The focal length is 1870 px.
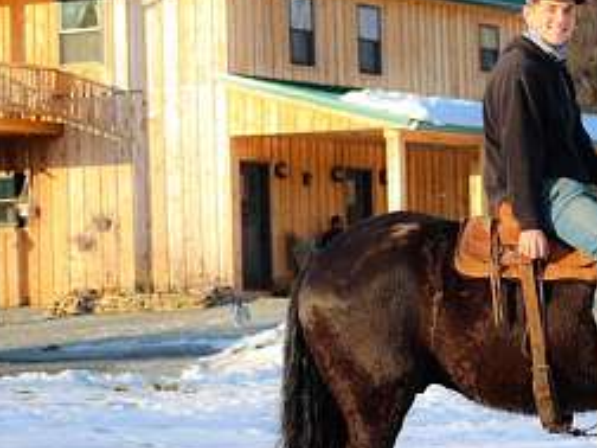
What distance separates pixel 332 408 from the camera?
27.7 ft

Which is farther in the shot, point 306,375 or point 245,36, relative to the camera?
point 245,36

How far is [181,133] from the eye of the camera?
34559 millimetres

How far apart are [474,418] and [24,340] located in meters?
13.0

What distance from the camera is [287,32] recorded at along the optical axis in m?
35.9

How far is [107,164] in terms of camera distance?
35344 millimetres

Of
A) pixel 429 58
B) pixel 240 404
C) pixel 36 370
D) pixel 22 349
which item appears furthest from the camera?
pixel 429 58

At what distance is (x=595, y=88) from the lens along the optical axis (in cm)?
5339

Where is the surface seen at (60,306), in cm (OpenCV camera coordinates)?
(-428, 150, 3411)

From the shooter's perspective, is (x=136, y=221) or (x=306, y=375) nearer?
(x=306, y=375)

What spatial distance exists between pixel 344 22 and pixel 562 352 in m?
29.8

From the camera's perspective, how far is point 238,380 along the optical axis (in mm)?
20424

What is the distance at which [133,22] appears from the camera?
115 feet

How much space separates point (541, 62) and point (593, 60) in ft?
151

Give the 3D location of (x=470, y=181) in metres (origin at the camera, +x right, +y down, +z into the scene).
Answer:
(3.62, -0.90, 39.30)

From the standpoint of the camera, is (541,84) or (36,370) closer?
(541,84)

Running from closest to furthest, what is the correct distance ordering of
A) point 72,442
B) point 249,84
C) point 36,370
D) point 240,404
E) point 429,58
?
point 72,442, point 240,404, point 36,370, point 249,84, point 429,58

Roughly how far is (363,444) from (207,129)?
1035 inches

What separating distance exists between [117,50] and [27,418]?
19092 mm

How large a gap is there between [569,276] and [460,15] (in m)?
33.0

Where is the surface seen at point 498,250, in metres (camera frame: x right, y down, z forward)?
(0.86, 0.11, 8.00)

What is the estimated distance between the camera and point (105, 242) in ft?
116

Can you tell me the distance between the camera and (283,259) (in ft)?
118
